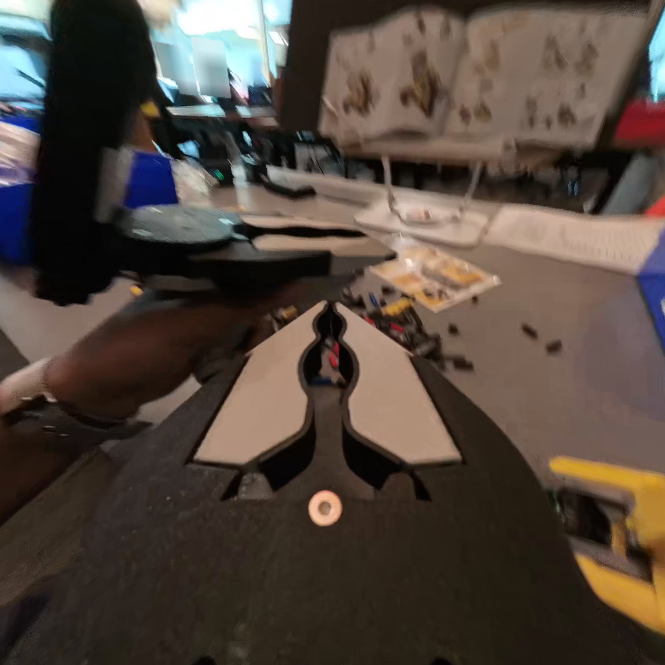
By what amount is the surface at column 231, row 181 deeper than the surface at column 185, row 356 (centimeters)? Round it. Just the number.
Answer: 58
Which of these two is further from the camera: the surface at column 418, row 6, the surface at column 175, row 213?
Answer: surface at column 418, row 6
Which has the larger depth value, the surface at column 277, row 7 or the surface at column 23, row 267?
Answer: surface at column 277, row 7
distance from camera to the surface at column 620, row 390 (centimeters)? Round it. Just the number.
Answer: 24
